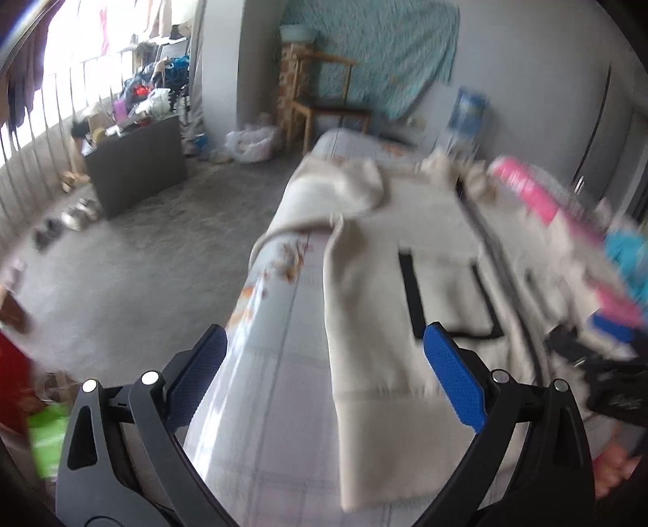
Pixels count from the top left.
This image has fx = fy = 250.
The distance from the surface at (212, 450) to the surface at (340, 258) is 21 cm.
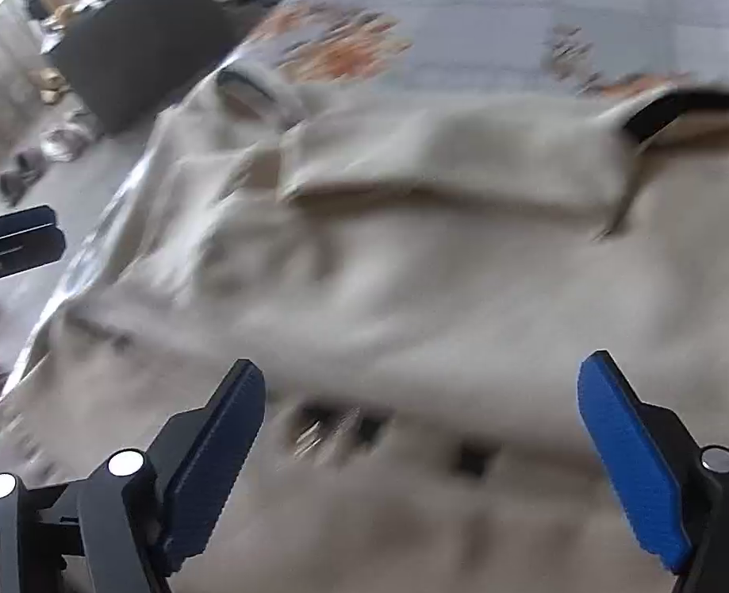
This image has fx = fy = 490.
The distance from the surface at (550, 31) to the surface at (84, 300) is 41 cm.
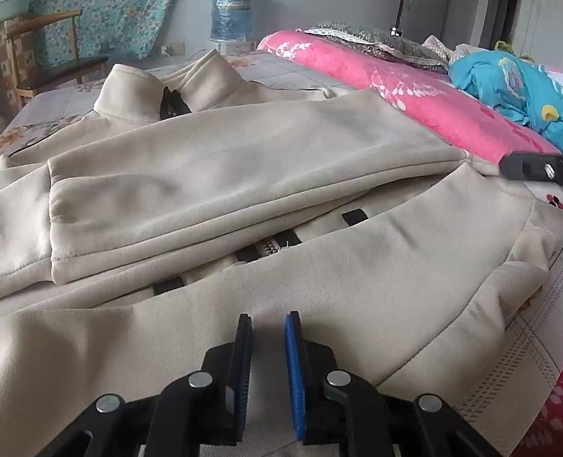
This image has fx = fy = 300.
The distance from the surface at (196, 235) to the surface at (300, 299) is 7 cm.
